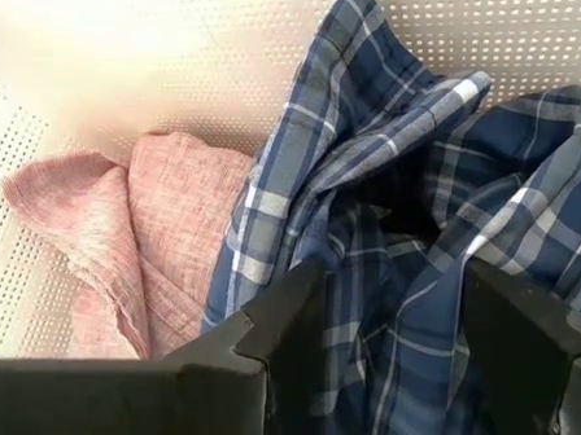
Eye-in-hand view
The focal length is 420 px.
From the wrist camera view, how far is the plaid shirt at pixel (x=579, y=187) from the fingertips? 0.059 m
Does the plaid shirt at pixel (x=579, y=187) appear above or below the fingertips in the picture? above
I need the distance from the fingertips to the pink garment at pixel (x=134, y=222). 0.148 m
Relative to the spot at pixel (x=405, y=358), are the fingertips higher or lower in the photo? higher
